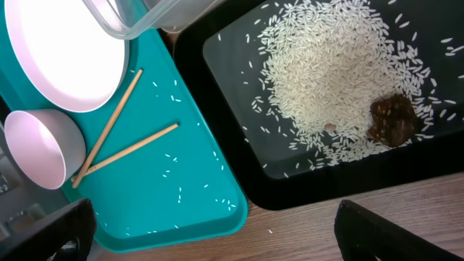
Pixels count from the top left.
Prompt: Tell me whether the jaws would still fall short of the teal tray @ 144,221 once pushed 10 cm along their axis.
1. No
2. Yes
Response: 2

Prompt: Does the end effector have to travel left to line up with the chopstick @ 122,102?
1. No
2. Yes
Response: 2

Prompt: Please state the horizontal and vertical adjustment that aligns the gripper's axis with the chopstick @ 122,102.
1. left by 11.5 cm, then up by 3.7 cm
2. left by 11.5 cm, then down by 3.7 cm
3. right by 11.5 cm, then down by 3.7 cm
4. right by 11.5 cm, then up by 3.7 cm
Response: 2

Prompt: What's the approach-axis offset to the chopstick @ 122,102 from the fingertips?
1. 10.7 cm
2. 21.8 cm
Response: 2

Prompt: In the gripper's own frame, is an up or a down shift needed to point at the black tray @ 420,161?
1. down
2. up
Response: 1

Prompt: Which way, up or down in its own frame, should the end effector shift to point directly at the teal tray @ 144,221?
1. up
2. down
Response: 2

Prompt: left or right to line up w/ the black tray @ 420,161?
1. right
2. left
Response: 1

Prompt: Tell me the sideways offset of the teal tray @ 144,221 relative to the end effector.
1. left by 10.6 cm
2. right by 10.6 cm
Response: 1

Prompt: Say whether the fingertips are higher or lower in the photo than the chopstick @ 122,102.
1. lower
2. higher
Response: 1

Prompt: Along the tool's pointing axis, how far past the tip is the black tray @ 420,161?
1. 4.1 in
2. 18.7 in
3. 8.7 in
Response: 1

